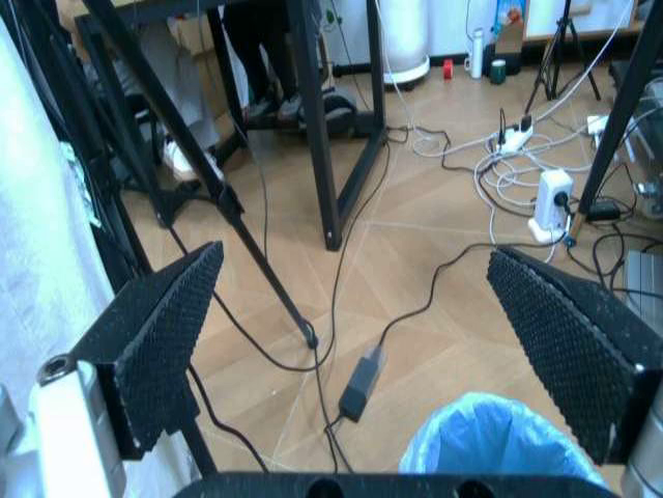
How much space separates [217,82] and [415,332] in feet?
7.208

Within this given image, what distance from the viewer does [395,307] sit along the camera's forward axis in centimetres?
102.5

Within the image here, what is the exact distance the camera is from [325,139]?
3.574ft

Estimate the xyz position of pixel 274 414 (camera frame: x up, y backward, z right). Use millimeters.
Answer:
(-316, -865, -145)

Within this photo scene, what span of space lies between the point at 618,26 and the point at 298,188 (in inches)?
70.02

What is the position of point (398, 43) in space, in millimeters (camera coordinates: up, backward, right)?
(984, -2115, 430)

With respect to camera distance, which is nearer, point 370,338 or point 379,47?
point 370,338

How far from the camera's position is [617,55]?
185.6 cm

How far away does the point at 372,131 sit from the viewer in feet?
5.559

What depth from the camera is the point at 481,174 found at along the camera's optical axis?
141.6 cm

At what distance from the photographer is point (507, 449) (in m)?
0.524

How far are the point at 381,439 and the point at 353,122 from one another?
1.285 meters

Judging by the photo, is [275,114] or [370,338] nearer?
[370,338]

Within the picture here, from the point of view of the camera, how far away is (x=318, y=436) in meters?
0.808

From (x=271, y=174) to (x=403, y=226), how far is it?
2.624ft

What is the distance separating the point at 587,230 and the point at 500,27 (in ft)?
4.558

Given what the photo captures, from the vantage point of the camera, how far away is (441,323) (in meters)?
0.960

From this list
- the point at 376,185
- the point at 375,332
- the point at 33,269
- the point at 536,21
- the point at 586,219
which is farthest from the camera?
the point at 536,21

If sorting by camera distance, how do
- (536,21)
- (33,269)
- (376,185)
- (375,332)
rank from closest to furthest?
(33,269) < (375,332) < (376,185) < (536,21)

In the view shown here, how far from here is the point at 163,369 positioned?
81 millimetres

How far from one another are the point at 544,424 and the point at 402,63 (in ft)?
6.616

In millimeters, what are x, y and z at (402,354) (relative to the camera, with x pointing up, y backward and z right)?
(-210, -913, 196)

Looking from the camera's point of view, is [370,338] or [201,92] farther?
[201,92]
